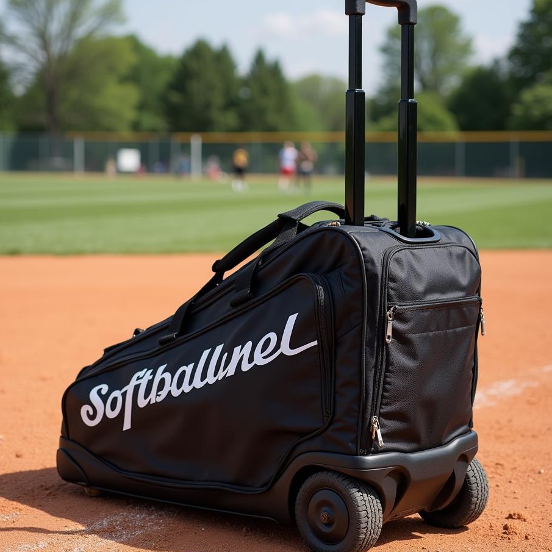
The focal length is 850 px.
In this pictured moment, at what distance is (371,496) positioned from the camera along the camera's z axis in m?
2.45

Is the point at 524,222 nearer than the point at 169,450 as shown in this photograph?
No

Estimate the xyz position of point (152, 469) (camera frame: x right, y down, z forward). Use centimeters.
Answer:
(-42, 66, 291)

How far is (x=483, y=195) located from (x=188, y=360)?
25.0 meters

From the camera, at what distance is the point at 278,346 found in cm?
255

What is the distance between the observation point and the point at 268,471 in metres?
2.60

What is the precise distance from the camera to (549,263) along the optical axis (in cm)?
1089

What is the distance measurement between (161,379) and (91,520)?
0.54 metres

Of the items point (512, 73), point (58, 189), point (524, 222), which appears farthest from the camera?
point (512, 73)

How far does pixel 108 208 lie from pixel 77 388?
17.9m

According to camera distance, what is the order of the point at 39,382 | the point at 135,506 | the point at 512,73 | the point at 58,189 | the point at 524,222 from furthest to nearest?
the point at 512,73, the point at 58,189, the point at 524,222, the point at 39,382, the point at 135,506

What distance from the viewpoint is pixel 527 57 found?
65.0 metres

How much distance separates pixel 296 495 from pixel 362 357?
20.1 inches

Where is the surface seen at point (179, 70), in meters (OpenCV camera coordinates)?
(-8.71, -18.58, 76.86)

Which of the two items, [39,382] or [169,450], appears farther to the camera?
[39,382]

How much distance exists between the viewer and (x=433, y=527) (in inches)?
114

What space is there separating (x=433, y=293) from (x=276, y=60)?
261ft

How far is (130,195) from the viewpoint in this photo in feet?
87.4

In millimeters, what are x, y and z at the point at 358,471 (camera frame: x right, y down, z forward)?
(232, 551, 2399)

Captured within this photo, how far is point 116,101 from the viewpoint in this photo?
73.6 m

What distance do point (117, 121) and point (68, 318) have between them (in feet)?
225

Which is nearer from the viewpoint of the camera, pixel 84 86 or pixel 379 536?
pixel 379 536

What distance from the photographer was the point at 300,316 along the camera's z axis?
8.19 ft
